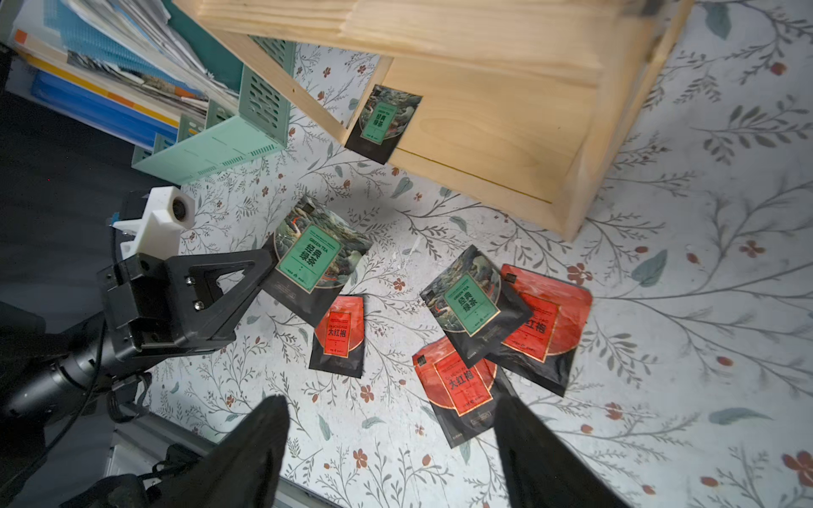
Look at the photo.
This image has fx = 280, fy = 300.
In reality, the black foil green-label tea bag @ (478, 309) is 76 mm wide.
